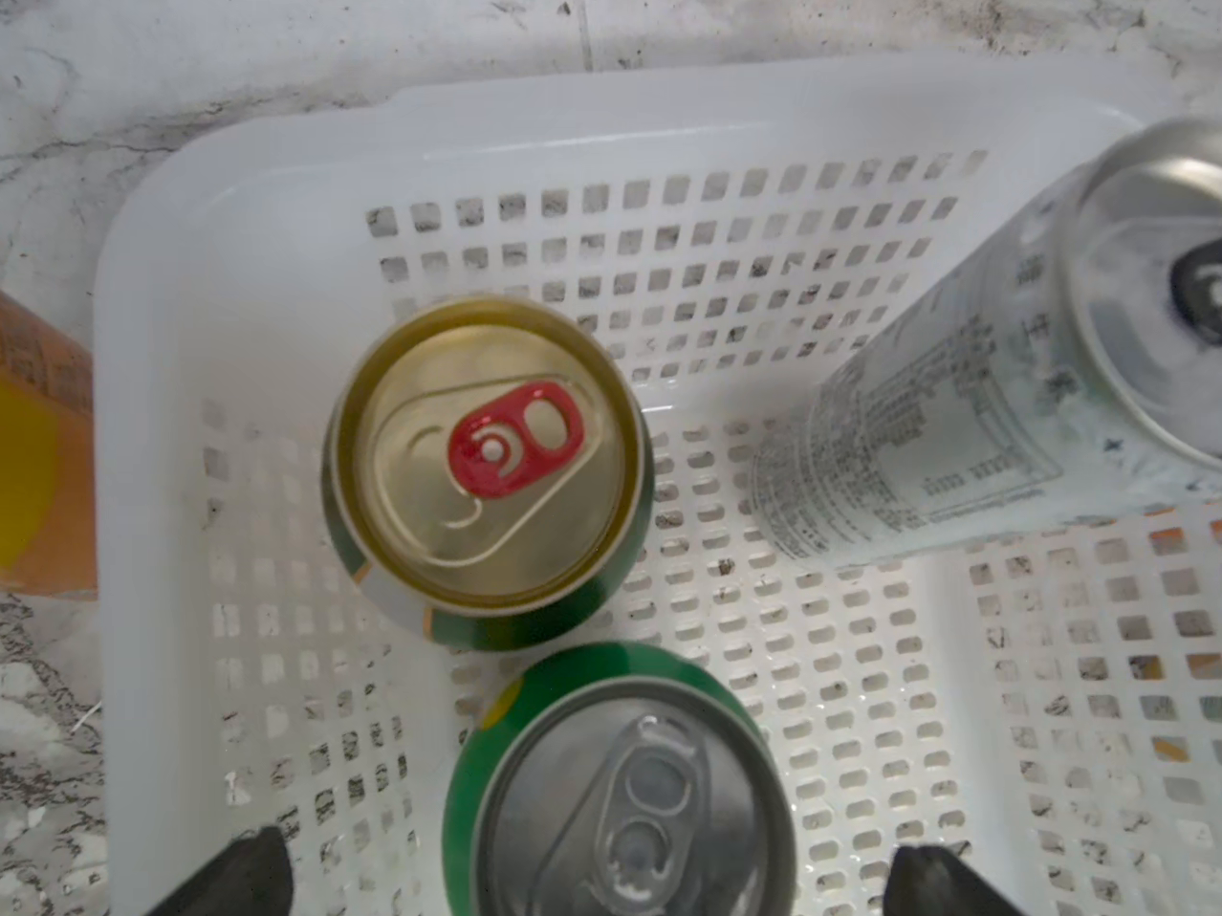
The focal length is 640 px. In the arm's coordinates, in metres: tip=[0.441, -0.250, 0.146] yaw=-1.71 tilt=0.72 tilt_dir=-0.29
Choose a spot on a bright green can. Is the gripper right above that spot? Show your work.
Bright green can: at (617, 821)
Going straight down, the gripper lands at: (577, 854)
Offset right in the picture ≈ 0.006 m
Offset up in the picture ≈ 0.005 m
Picture right, in the arm's axes = (cos(yaw), sin(yaw)) = (cos(-1.71), sin(-1.71)) = (-0.139, -0.990)
Picture up, in the arm's axes = (-sin(yaw), cos(yaw)) = (0.990, -0.139)
Move = offset right × picture right + offset up × picture up = 0.006 × (-0.139, -0.990) + 0.005 × (0.990, -0.139) = (0.004, -0.007) m
Target = tip + move = (0.441, -0.250) + (0.004, -0.007) = (0.445, -0.257) m
Length of the move = √(0.004² + (-0.007)²) = 0.008 m
Lined up (within 0.02 m)? 0.008 < 0.02, so yes
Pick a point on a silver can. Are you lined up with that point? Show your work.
Silver can: at (1152, 351)
Going straight down, the gripper lands at: (577, 854)
Offset right in the picture ≈ 0.082 m
Offset up in the picture ≈ 0.070 m
Picture right, in the arm's axes = (cos(yaw), sin(yaw)) = (cos(-1.71), sin(-1.71)) = (-0.139, -0.990)
Picture up, in the arm's axes = (-sin(yaw), cos(yaw)) = (0.990, -0.139)
Move = offset right × picture right + offset up × picture up = 0.082 × (-0.139, -0.990) + 0.070 × (0.990, -0.139) = (0.058, -0.091) m
Target = tip + move = (0.441, -0.250) + (0.058, -0.091) = (0.499, -0.341) m
Length of the move = √(0.058² + (-0.091)²) = 0.108 m
Lined up (within 0.02 m)? 0.108 ≥ 0.02, so no
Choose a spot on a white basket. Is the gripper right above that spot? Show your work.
White basket: at (1140, 706)
Going straight down, the gripper lands at: (577, 854)
Offset right in the picture ≈ 0.167 m
Offset up in the picture ≈ 0.017 m
Picture right, in the arm's axes = (cos(yaw), sin(yaw)) = (cos(-1.71), sin(-1.71)) = (-0.139, -0.990)
Picture up, in the arm's axes = (-sin(yaw), cos(yaw)) = (0.990, -0.139)
Move = offset right × picture right + offset up × picture up = 0.167 × (-0.139, -0.990) + 0.017 × (0.990, -0.139) = (-0.006, -0.168) m
Target = tip + move = (0.441, -0.250) + (-0.006, -0.168) = (0.435, -0.418) m
Length of the move = √((-0.006)² + (-0.168)²) = 0.168 m
Lined up (within 0.02 m)? 0.168 ≥ 0.02, so no
